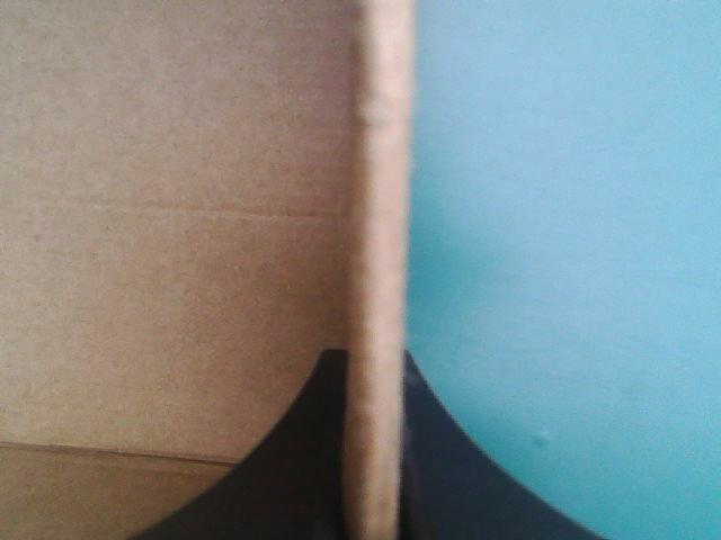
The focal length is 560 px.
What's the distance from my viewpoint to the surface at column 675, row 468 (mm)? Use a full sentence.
The distance between the lens and the surface at column 675, row 468 is 209 millimetres.

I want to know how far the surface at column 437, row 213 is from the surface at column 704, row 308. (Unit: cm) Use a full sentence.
Between the surface at column 437, row 213 and the surface at column 704, row 308, the distance is 10.0 centimetres.

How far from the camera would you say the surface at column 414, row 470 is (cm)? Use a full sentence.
The surface at column 414, row 470 appears at a camera distance of 7.5 centimetres.

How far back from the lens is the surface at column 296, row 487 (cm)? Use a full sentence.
The z-distance from the camera to the surface at column 296, row 487 is 7.0 centimetres.

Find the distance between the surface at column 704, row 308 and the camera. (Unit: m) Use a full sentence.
Looking through the camera, the surface at column 704, row 308 is about 0.198 metres away.

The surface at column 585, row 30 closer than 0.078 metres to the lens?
No

